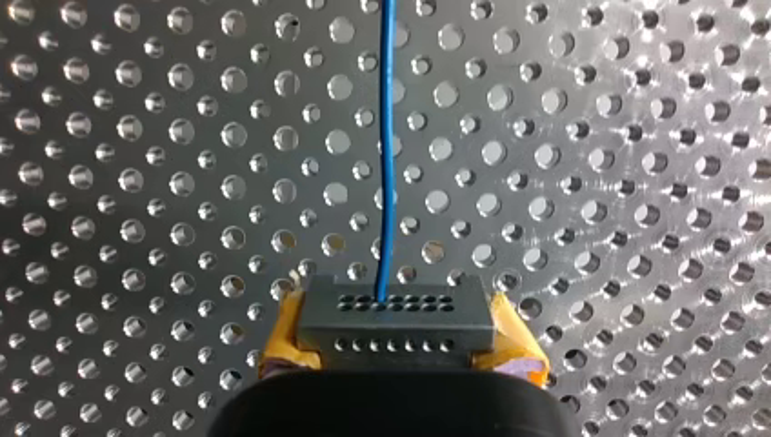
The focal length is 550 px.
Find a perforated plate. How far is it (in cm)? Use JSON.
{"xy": [191, 177], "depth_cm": 21.4}
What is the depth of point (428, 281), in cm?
21.9
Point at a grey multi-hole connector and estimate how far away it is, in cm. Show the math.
Location: (419, 332)
Edges: (299, 323), (491, 323)
Span in pixels = 491 − 299 = 192 px
Real span ≈ 4.0 cm
Depth = focal length × real span / span in pixels = 550 × 4.0 / 192 = 11.5 cm
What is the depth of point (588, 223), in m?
0.213
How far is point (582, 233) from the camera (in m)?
0.214
